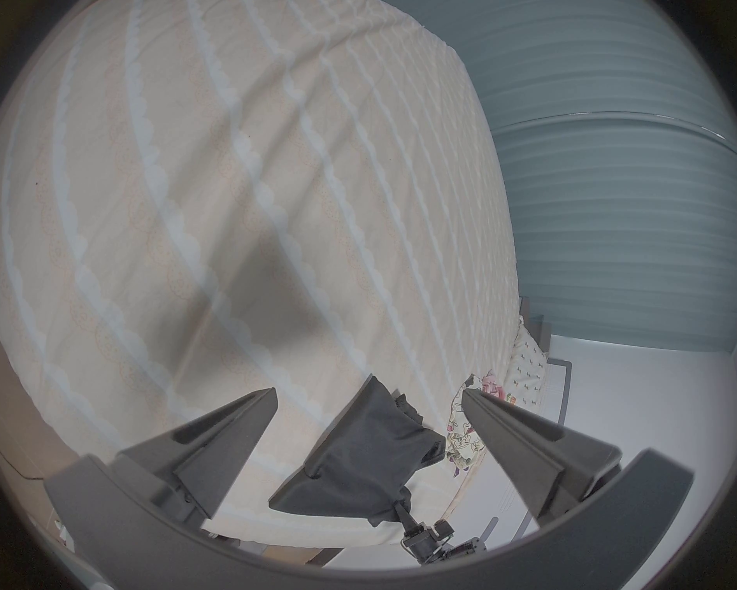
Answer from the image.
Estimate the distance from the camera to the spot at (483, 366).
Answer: 24.9 inches.
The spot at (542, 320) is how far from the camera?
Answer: 57.1 inches.
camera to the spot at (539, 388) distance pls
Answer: 40.4 inches.
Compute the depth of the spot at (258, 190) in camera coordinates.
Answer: 5.7 inches.
